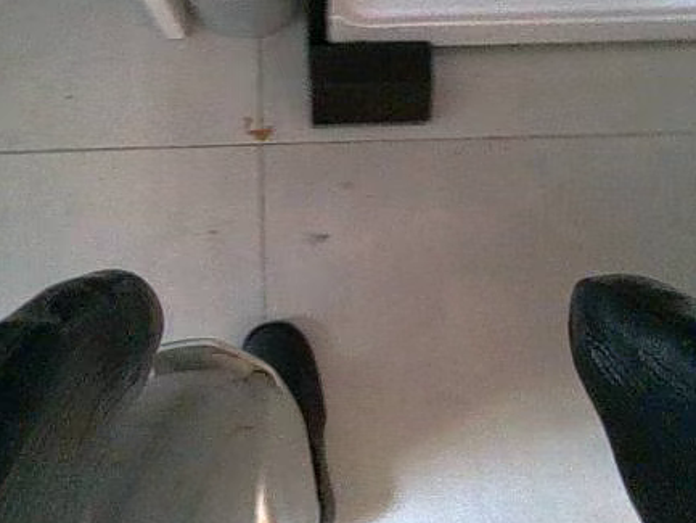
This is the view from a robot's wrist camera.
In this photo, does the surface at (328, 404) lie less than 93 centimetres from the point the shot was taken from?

Yes

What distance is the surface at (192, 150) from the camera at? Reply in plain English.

It's roughly 61.5 centimetres from the lens.

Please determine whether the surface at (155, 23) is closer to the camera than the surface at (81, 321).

No

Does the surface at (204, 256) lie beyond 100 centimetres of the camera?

No

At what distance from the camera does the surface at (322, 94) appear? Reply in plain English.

Roughly 59.7 centimetres from the viewpoint.

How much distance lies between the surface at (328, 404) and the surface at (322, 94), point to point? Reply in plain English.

The distance is about 28.8 centimetres.

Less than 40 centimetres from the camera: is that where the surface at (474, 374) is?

No

